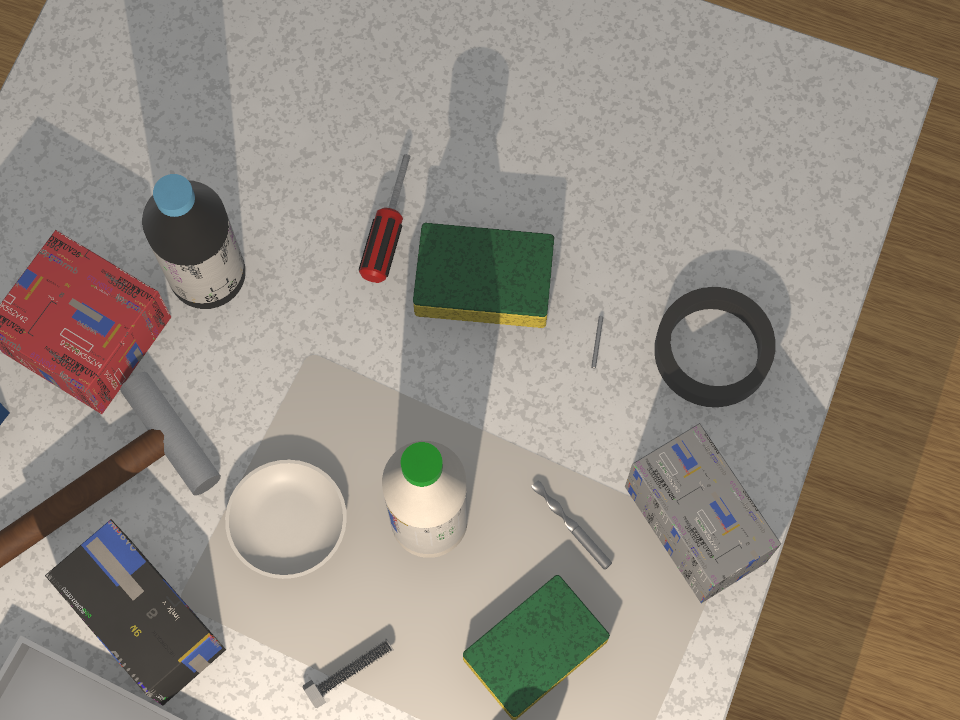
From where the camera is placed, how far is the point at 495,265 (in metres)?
1.45

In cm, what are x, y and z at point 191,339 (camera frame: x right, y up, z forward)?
(-24.5, 1.7, 147.0)

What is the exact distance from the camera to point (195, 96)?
1.54 meters

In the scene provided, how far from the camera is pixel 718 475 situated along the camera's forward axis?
135.2 centimetres

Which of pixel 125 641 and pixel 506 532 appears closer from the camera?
pixel 125 641

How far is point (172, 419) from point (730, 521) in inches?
18.11

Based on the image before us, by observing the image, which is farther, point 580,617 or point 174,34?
point 174,34

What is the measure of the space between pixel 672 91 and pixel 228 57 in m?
0.40

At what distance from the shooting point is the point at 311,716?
1373mm

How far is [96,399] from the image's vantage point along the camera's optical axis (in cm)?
141.8

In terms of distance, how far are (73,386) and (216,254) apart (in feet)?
0.52

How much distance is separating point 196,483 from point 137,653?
15.6 centimetres

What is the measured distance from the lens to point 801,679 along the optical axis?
6.853 ft

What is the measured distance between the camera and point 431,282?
1447mm

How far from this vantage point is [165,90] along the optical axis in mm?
1541

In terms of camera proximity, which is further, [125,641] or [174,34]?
[174,34]

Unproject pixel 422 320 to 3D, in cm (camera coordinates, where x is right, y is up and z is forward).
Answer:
(-4.9, 3.4, 147.5)
